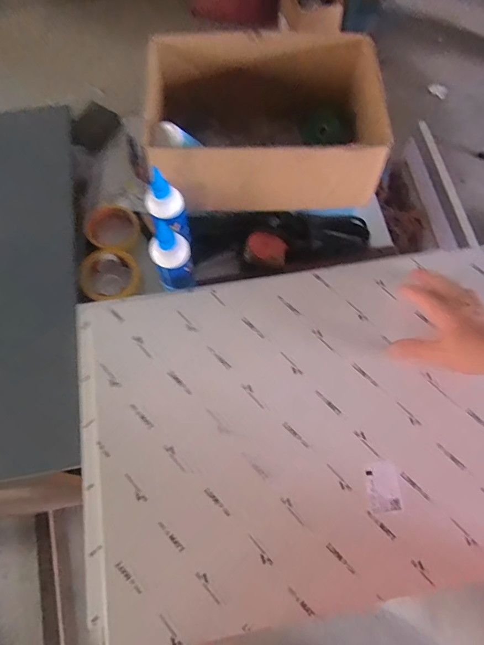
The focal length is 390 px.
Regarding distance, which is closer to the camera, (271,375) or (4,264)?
(271,375)

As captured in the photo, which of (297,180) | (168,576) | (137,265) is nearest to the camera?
(168,576)

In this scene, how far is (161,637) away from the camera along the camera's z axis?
0.43 m

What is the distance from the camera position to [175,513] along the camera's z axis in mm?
472

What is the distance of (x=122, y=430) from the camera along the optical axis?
503mm

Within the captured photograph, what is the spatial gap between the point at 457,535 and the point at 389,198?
2.523ft

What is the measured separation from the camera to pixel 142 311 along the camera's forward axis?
21.92 inches

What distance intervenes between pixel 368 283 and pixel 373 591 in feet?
1.29

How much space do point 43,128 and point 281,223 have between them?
1.719ft

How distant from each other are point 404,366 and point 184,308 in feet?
1.04

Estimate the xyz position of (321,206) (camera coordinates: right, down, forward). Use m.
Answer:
(0.132, -0.193, 0.656)

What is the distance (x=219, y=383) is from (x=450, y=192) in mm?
768

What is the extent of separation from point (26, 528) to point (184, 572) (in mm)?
1060

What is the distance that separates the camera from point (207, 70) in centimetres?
71.2

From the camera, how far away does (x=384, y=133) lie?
60.6 cm

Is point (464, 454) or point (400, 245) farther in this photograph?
point (400, 245)

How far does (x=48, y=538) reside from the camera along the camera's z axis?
4.024 feet

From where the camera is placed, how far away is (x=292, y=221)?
70.7cm

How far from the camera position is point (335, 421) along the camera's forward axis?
513 millimetres

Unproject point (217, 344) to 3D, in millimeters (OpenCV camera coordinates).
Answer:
(-34, 31, 546)

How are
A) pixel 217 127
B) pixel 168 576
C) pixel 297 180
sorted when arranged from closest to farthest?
1. pixel 168 576
2. pixel 297 180
3. pixel 217 127

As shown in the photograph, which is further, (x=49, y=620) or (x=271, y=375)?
(x=49, y=620)

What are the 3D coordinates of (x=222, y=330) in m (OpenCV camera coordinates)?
(-0.027, 0.011, 0.554)
